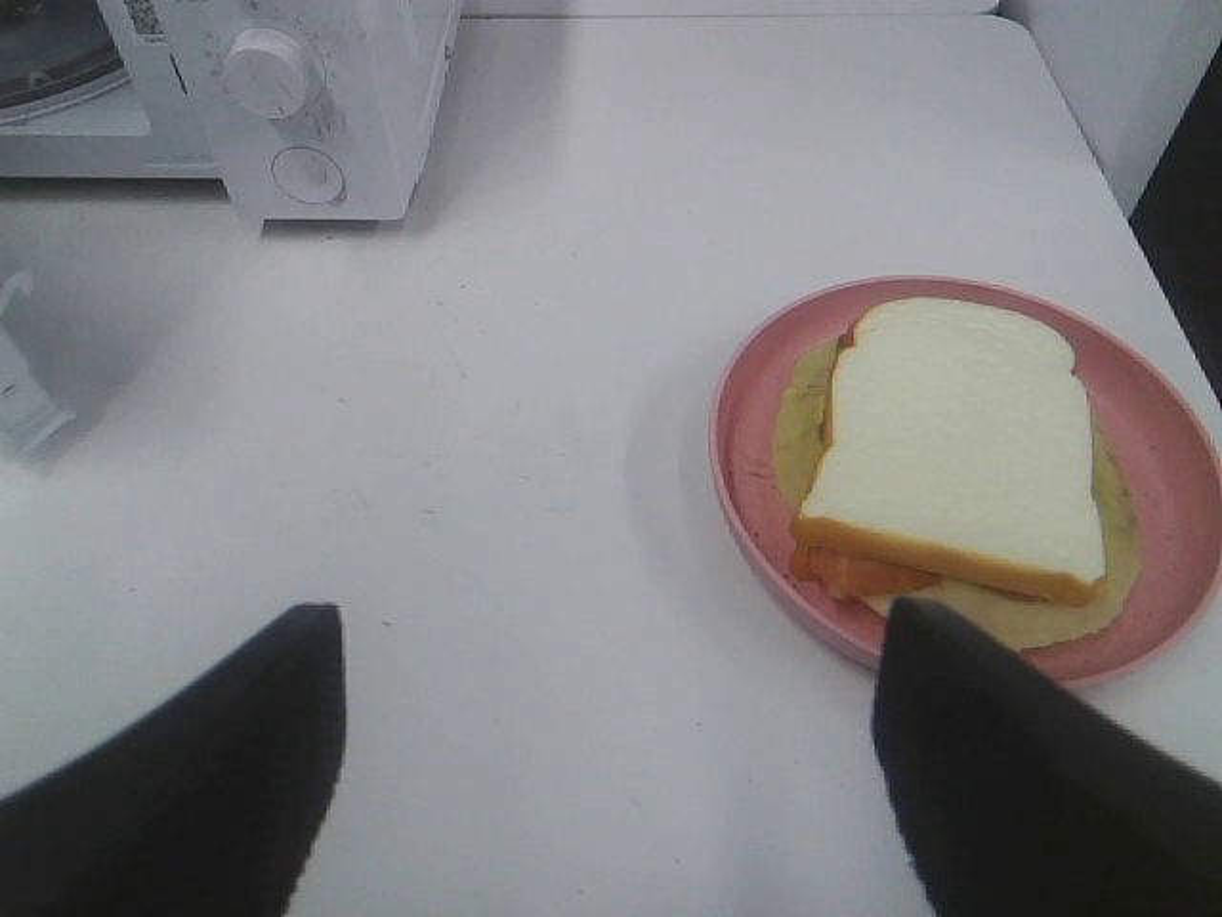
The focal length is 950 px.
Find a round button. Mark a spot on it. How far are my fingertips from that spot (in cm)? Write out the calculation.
Where the fingertips would meet: pixel (613, 671), depth ≈ 12.0 cm
Round button: pixel (270, 71), depth ≈ 43.4 cm
Ahead = object depth − fingertip depth = 43.4 − 12.0 = 31.4 cm
Right of the fingertips ≈ -15.4 cm
Down from the fingertips ≈ -19.0 cm
Straight-line distance = √(ahead² + right² + down²) = √(31.4² + (-15.4)² + (-19.0)²) = 39.8 cm
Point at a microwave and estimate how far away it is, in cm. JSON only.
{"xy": [298, 104], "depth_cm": 44.7}
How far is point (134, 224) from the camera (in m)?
0.55
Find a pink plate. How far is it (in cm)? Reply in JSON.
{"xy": [1169, 459], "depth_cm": 41.3}
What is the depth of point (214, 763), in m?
0.08
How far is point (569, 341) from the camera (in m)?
0.49
